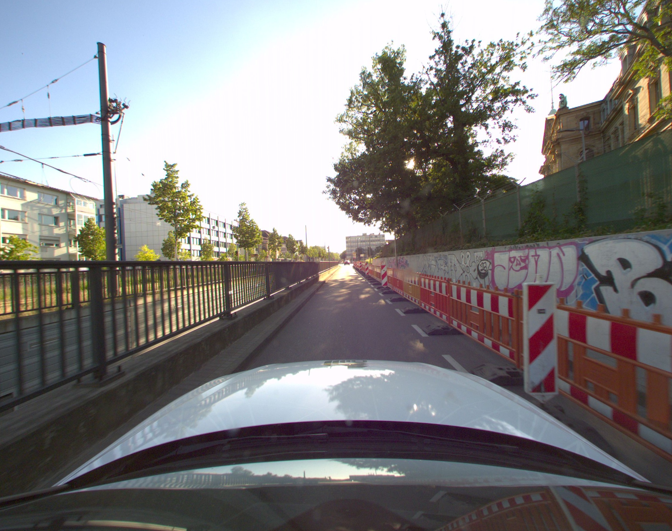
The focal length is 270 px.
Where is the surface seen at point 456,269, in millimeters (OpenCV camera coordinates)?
(5215, 168, 11375)

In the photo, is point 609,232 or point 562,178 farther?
point 562,178

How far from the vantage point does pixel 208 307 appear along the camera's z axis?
161 inches

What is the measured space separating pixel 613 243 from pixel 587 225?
288cm

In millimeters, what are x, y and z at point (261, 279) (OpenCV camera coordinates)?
(-1875, 343, 6773)

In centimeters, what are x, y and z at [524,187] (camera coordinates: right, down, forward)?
(660, -272, 909)

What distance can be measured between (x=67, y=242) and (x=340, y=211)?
41.3 m

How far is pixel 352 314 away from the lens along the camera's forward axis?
745 centimetres

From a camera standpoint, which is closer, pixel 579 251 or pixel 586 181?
pixel 579 251

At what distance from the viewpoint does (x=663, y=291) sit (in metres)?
3.86

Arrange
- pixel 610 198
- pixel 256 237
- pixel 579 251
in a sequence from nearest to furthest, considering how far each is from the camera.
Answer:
1. pixel 579 251
2. pixel 610 198
3. pixel 256 237

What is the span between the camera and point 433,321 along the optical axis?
646 centimetres

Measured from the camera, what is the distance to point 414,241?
24.6 m

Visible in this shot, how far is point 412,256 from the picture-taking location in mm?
18894

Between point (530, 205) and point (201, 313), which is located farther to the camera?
point (530, 205)

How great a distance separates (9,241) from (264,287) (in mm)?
47271

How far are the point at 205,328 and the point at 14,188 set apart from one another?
50.6m

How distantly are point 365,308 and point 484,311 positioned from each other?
452cm

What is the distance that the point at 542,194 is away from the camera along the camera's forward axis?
8350 mm

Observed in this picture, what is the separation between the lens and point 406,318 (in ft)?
22.4

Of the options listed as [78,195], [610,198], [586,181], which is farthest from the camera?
[78,195]

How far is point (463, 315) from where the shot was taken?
15.8 feet

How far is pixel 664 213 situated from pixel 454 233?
1039cm
